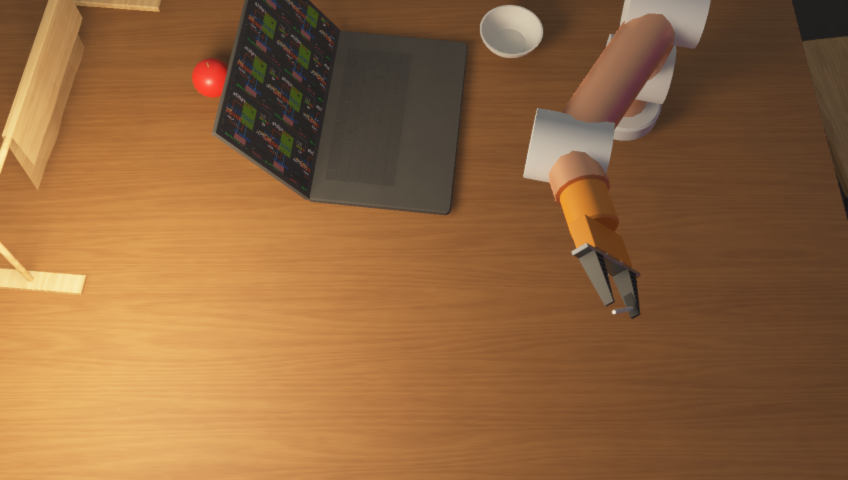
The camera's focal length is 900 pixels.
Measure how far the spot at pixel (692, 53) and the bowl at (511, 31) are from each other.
~0.32 m
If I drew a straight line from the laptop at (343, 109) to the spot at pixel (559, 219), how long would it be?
My estimate is 0.40 m.
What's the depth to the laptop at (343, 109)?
It's 1.50 m away.
